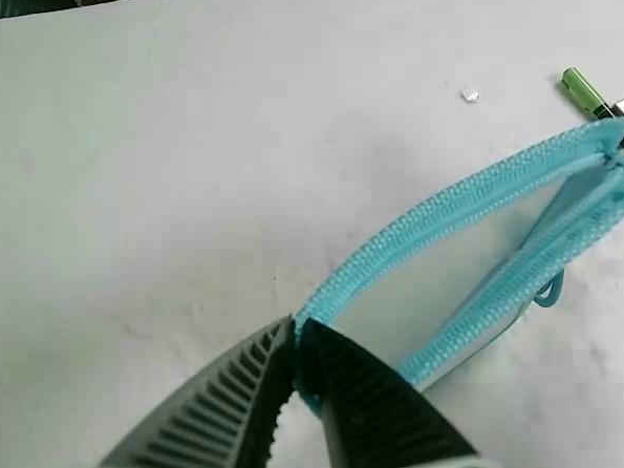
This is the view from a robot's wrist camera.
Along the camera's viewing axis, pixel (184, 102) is 36.5 cm out.
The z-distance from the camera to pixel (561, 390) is 27.2 cm.
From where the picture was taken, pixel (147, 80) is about 37.3 cm away.
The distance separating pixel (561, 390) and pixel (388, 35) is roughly 27.9 cm.
